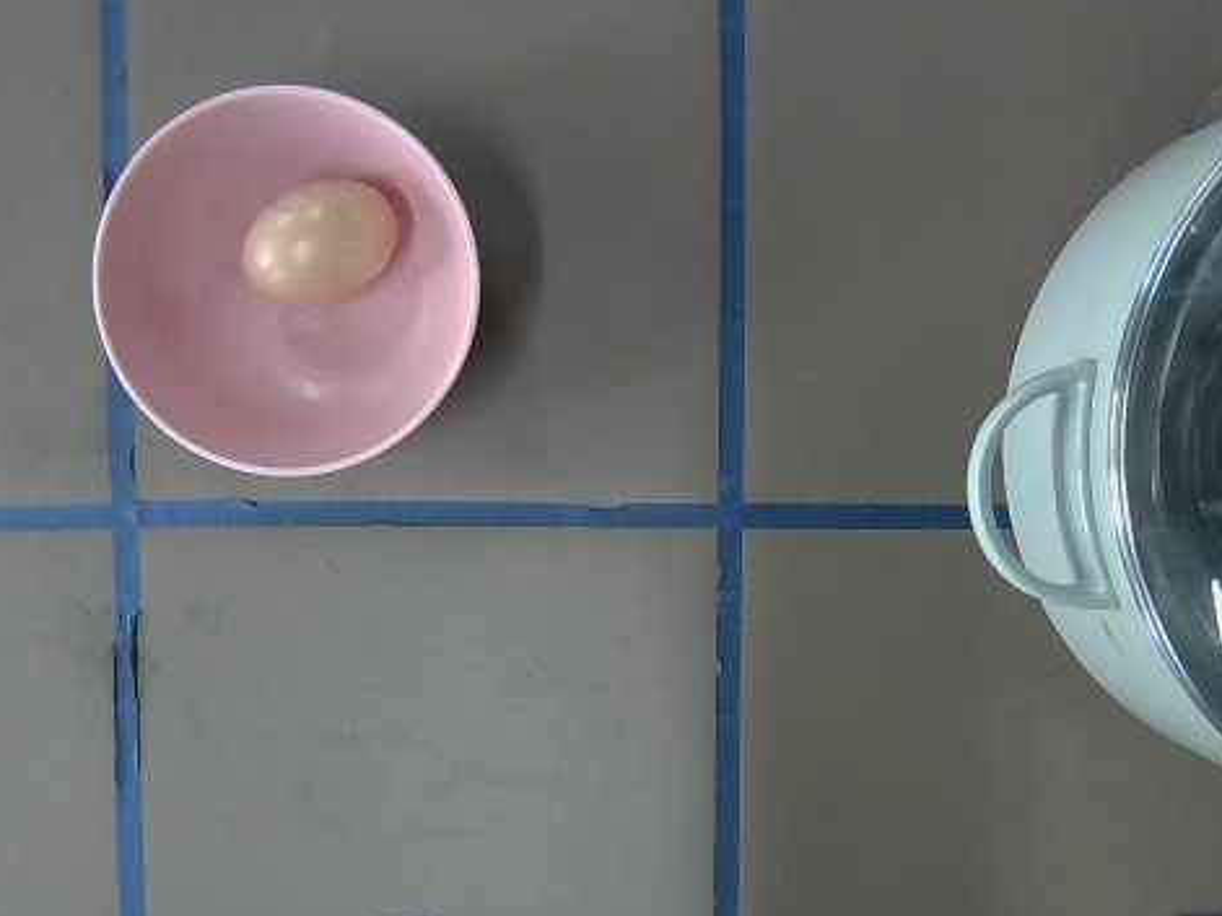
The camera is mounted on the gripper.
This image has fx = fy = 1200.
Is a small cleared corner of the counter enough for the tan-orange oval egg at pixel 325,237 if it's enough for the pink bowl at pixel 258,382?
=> Yes.
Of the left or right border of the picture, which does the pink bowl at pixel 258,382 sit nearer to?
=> Left.
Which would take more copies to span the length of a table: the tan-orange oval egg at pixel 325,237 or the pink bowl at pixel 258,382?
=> The tan-orange oval egg.
